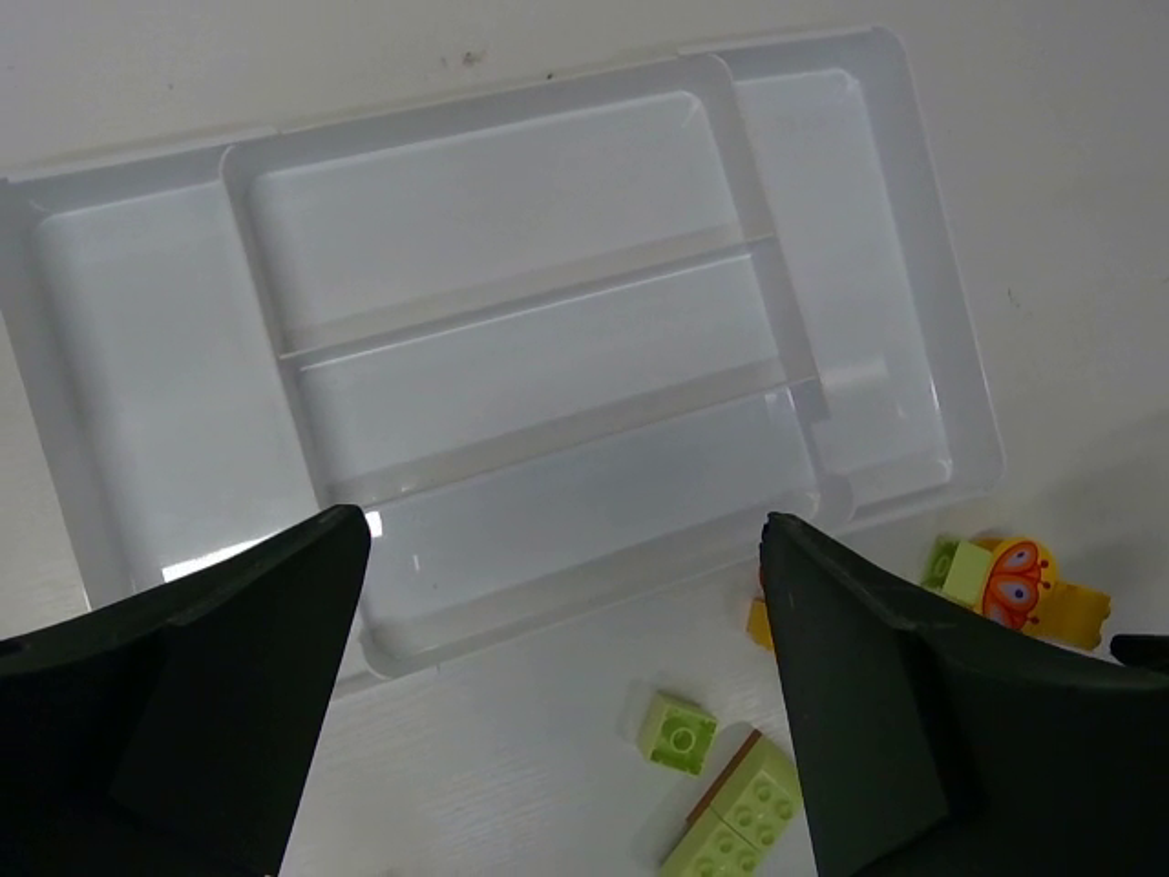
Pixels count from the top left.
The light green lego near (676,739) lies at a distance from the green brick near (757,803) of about 5 centimetres.
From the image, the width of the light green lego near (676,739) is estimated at 4 centimetres.
